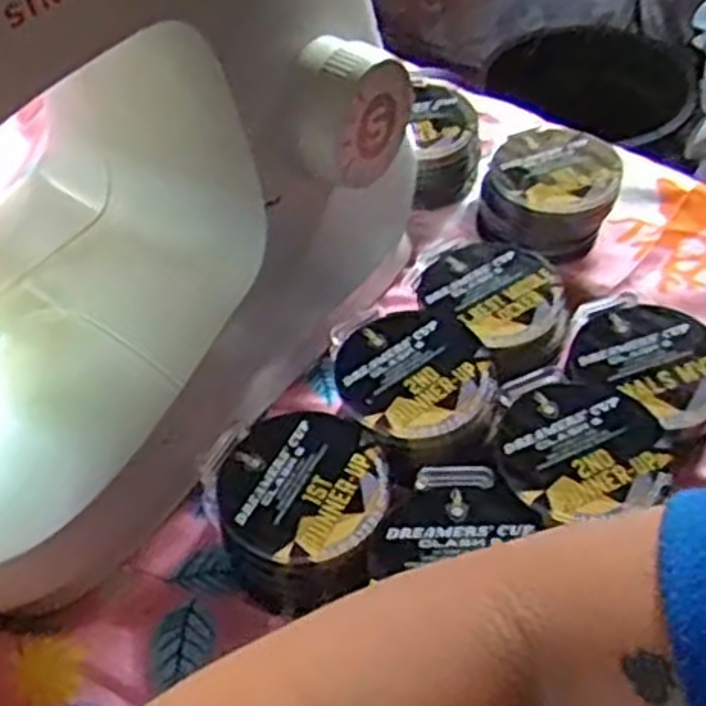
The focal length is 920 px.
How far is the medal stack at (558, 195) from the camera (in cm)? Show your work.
Endpoints: (488, 165), (612, 209)
True size ≈ 7.9 cm
Size in pixels = √((612 - 488)² + (209 - 165)²) = 132 px
Depth = focal length · true size / size in pixels = 920 · 7.9 / 132 = 55.1 cm
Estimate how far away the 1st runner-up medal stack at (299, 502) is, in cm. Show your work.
Endpoints: (298, 411), (298, 616)
True size ≈ 9.3 cm
Size in pixels = 616 - 411 = 205 px
Depth = focal length · true size / size in pixels = 920 · 9.3 / 205 = 41.7 cm
